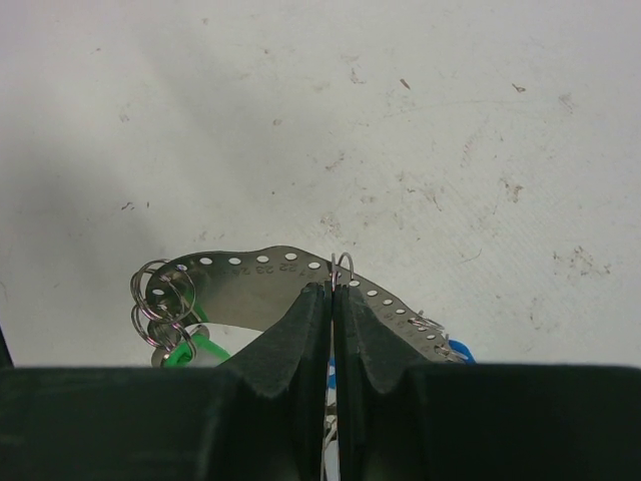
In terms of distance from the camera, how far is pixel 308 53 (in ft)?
1.232

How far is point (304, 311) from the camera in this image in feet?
0.372

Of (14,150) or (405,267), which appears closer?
(405,267)

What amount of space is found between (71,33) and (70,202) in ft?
0.594

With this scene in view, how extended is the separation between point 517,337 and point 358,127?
0.630 feet

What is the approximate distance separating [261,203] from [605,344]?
0.814ft

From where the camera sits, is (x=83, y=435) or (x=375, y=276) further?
(x=375, y=276)

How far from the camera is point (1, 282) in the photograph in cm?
31.3

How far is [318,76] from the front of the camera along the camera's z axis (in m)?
0.365

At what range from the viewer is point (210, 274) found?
158 mm

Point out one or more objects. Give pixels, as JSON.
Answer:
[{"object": "keyring", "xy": [248, 274]}, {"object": "small silver wire ring", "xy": [344, 270]}]

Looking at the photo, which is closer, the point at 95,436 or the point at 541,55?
the point at 95,436

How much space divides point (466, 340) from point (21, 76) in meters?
0.426

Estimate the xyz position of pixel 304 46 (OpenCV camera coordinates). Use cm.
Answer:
(-1.3, -16.9, 37.9)

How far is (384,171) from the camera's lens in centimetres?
32.5

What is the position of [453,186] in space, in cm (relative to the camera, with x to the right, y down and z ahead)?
(9.8, -3.9, 31.6)

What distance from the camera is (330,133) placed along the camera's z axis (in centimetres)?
34.2

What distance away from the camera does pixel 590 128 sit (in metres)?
0.327
